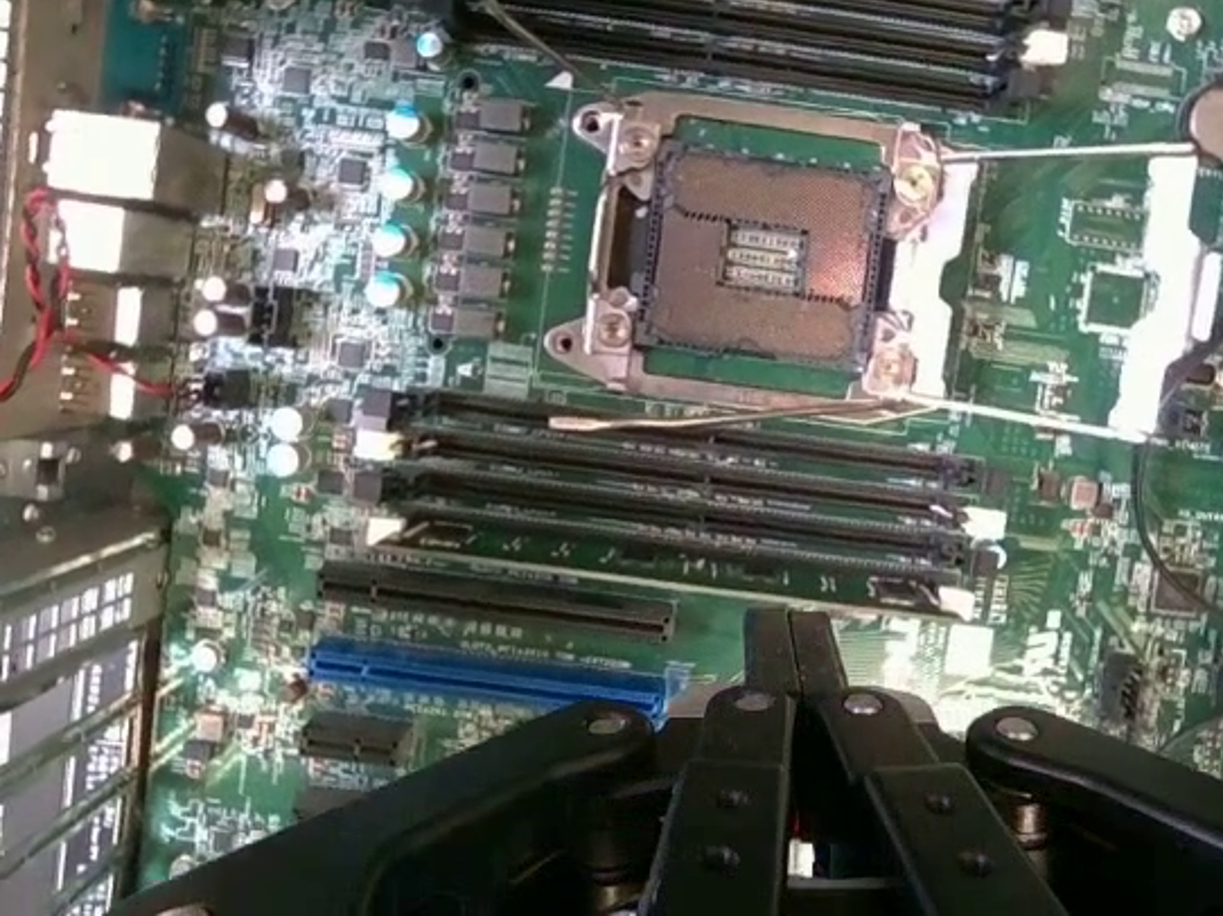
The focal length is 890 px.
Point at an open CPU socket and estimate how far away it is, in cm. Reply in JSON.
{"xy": [757, 249], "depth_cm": 22.4}
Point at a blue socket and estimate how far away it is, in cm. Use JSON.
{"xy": [486, 680], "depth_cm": 21.9}
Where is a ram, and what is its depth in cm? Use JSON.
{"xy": [680, 574], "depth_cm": 22.2}
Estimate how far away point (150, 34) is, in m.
0.214
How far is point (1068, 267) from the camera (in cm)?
22.7
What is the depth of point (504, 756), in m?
0.095
